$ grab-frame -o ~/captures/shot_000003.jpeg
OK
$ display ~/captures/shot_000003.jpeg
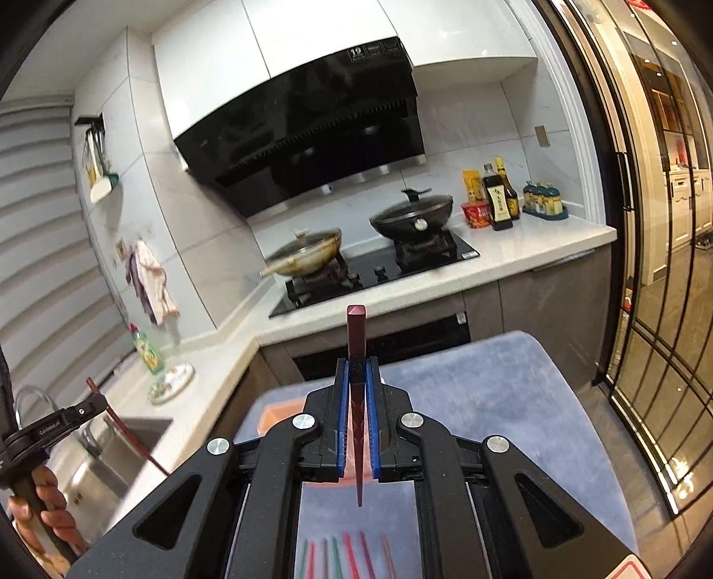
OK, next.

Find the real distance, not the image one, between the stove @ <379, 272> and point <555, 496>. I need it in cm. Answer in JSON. {"result_cm": 89.2}
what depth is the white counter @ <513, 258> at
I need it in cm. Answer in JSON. {"result_cm": 72.3}
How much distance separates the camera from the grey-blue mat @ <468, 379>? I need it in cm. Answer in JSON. {"result_cm": 47.8}
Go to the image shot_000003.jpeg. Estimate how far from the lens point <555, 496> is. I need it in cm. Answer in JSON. {"result_cm": 3.9}
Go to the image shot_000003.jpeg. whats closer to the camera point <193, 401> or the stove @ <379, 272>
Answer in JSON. {"result": "point <193, 401>"}
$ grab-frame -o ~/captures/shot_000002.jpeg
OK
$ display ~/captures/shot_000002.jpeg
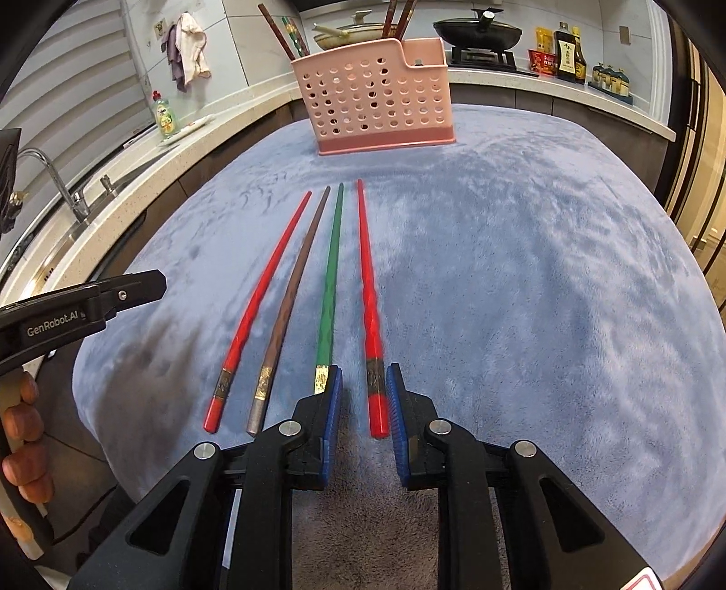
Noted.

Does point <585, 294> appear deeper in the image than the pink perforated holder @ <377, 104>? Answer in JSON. {"result": false}
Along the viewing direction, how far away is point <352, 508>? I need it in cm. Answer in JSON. {"result_cm": 10.0}
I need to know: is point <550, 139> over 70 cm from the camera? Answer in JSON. {"result": false}
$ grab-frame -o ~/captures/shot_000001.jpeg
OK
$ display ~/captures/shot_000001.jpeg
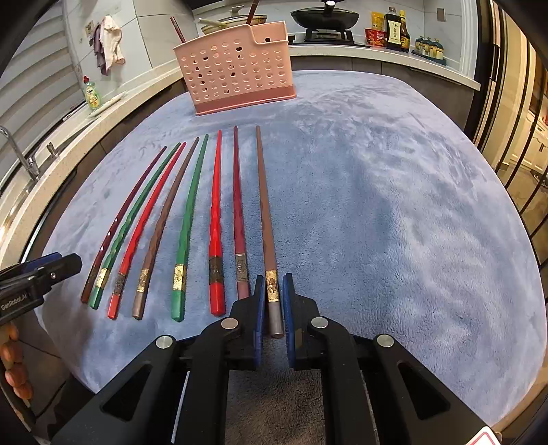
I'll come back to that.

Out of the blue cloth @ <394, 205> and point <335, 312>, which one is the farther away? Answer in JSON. {"result": "blue cloth @ <394, 205>"}
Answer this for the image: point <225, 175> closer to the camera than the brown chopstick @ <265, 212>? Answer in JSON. {"result": false}
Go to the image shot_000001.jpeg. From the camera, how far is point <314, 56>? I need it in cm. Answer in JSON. {"result_cm": 57.9}
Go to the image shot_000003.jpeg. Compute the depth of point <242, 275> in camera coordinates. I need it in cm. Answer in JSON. {"result_cm": 115.2}
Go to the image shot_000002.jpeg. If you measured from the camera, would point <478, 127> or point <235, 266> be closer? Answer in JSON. {"result": "point <235, 266>"}
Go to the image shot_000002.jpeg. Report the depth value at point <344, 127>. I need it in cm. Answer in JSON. {"result_cm": 30.8}
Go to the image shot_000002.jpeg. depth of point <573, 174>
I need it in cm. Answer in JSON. {"result_cm": 22.5}
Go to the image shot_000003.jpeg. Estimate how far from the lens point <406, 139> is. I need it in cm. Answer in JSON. {"result_cm": 100.2}
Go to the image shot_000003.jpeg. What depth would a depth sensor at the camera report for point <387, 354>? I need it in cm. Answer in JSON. {"result_cm": 89.0}
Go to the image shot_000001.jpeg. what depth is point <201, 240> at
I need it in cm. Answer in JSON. {"result_cm": 15.5}
